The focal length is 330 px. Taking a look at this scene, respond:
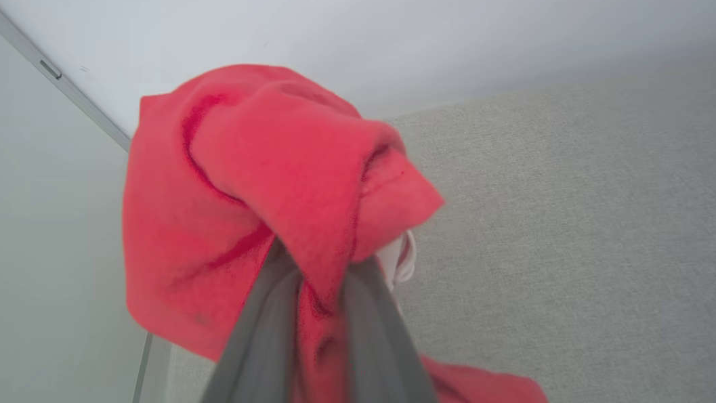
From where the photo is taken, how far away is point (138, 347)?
54.7 cm

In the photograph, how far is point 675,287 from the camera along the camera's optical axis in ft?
0.869

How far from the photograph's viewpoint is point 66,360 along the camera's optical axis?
0.415m

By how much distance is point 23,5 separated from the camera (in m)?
0.385

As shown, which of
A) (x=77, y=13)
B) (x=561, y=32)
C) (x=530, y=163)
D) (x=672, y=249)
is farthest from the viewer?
(x=561, y=32)

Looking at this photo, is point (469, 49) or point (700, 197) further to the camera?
point (469, 49)

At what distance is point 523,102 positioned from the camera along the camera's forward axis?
40.7 centimetres

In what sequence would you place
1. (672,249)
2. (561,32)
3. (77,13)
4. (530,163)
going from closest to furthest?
(672,249)
(530,163)
(77,13)
(561,32)

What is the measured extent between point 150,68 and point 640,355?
0.675 meters

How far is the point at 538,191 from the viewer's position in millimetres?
327

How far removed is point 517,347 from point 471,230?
0.102 metres

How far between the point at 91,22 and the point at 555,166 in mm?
623

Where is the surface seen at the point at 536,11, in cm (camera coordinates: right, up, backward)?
(26.3, 28.1, -48.4)

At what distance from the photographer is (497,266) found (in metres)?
0.295

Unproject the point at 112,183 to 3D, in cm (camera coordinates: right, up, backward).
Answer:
(-43.9, 3.2, -55.2)

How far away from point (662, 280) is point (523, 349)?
0.125m

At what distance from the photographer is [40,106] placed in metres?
0.432

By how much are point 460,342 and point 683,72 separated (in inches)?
16.53

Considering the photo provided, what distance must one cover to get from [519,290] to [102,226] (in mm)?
610

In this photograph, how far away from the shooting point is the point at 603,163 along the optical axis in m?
0.334

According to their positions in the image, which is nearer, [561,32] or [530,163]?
[530,163]

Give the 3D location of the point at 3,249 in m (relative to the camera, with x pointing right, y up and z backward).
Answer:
(-0.434, -0.061, -0.358)

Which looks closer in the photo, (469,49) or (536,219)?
(536,219)
